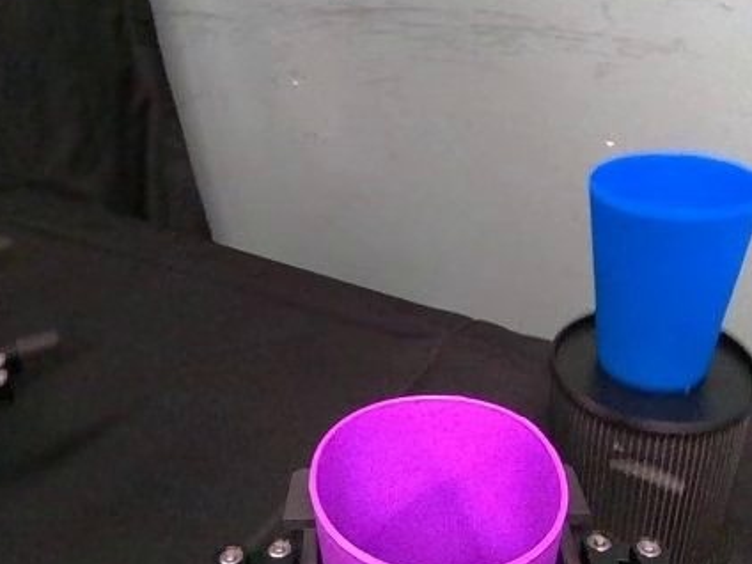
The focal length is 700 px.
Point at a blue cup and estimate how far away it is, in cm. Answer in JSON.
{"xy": [674, 217], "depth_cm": 23.5}
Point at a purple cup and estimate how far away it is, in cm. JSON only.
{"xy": [438, 492], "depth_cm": 16.1}
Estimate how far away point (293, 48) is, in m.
0.886
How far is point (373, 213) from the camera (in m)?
0.931
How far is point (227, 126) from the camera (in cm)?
101.8
